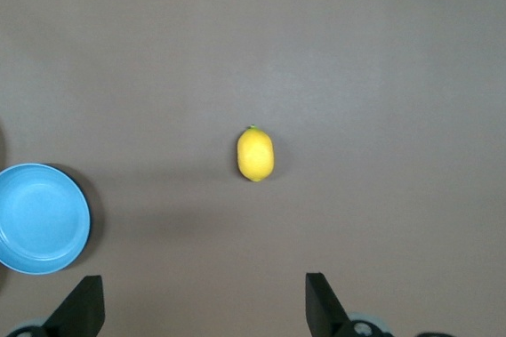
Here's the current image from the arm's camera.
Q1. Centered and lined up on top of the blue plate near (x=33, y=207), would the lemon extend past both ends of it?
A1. no

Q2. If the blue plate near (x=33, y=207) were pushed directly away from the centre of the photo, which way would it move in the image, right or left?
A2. left

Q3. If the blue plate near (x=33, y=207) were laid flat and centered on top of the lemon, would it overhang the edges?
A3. yes

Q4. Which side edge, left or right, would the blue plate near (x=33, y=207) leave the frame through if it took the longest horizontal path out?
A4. right

